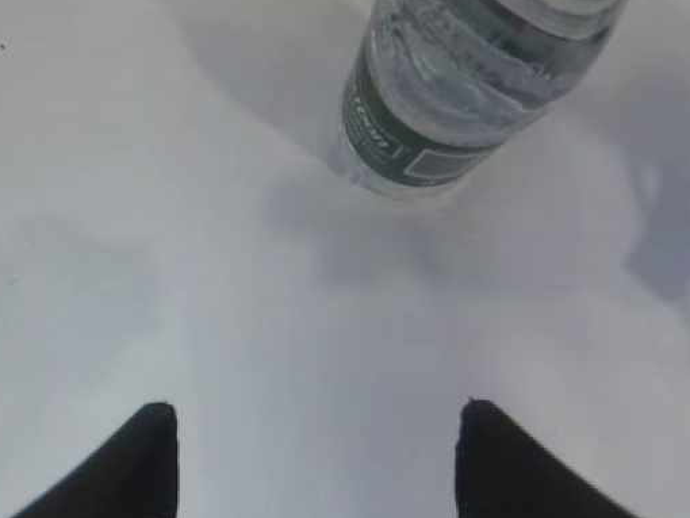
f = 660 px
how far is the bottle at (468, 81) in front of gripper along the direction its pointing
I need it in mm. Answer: Estimated 67 mm.
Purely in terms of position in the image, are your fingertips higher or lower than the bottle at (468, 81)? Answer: In the image, the fingertips appear lower than the bottle at (468, 81).
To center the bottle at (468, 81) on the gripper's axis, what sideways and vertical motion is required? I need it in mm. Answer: Go 37 mm right and 58 mm up.
